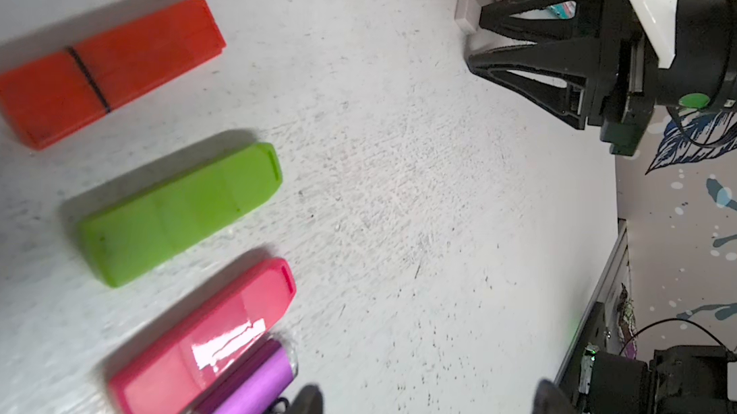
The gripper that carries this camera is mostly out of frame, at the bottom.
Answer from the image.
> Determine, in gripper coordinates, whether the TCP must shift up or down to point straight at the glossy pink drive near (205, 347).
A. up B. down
B
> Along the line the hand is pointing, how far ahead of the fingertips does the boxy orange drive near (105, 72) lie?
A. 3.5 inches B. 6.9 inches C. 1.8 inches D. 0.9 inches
C
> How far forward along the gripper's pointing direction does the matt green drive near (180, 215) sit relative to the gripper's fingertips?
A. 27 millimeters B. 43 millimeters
B
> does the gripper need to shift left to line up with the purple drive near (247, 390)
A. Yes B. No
A
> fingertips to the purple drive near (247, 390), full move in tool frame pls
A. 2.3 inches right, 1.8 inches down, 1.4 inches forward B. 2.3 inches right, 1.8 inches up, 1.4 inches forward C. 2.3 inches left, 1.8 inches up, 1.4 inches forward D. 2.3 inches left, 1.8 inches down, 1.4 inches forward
D
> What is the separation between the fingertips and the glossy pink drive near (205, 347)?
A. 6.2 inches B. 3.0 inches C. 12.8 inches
B
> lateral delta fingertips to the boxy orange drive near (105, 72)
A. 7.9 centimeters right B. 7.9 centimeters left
B
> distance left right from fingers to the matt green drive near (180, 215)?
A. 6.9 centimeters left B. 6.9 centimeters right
A
